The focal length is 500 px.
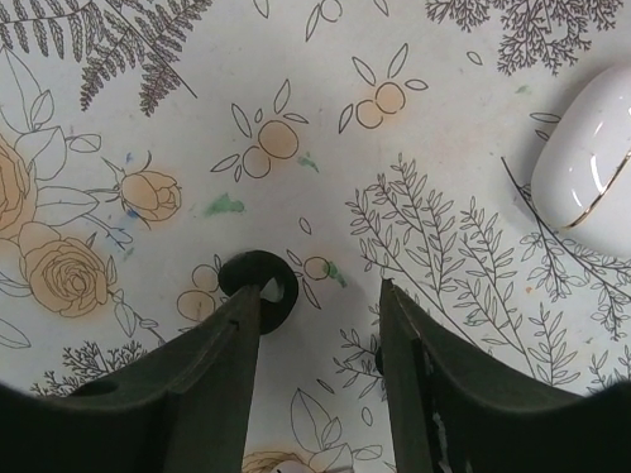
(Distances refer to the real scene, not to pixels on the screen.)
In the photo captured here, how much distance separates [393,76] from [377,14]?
1.9 cm

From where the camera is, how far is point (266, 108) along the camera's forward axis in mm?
152

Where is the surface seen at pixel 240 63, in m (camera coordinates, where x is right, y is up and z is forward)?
(-0.022, 0.052, 0.150)

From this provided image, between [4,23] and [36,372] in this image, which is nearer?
[4,23]

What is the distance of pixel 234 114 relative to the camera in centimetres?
15.3

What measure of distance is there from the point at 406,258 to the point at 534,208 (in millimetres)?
45

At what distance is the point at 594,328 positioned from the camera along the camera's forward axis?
169 mm

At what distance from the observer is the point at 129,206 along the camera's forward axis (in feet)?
0.519

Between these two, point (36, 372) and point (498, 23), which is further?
point (36, 372)

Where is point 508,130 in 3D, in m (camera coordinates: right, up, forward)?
(0.061, 0.033, 0.155)

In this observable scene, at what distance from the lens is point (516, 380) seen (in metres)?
0.079

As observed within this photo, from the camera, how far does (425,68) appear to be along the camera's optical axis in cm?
15.0

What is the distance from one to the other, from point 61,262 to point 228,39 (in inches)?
3.50

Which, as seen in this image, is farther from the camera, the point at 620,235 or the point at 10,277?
the point at 10,277

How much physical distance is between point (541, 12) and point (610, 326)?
10.7 centimetres

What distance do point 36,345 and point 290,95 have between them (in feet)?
0.390

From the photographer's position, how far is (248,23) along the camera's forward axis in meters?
0.147

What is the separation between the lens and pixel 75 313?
165mm

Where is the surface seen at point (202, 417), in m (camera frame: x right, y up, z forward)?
(-0.018, -0.029, 0.080)

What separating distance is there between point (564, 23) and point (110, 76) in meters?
0.139

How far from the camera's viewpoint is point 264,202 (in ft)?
0.520
